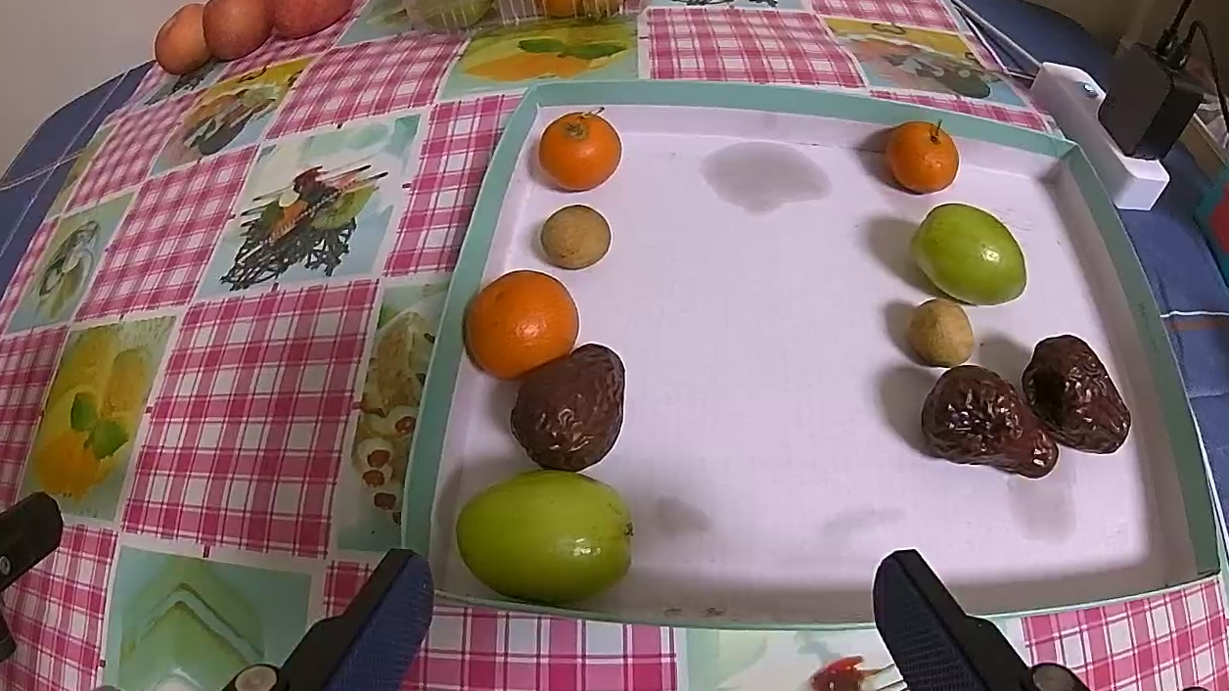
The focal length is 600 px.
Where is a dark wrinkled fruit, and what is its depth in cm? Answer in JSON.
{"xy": [975, 415], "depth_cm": 17.5}
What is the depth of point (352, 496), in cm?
19.8
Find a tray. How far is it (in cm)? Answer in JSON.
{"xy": [757, 288], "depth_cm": 23.1}
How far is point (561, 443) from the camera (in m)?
0.177
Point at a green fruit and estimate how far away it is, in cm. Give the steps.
Pixel: (540, 534)
Opposite edges: (544, 471), (544, 603)
Apparent size = 603 - 471 = 132 px
True size: about 3.7 cm
Distance from the camera = focal length * true size / apparent size = 600 * 3.7 / 132 = 16.8 cm
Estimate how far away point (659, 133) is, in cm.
27.5
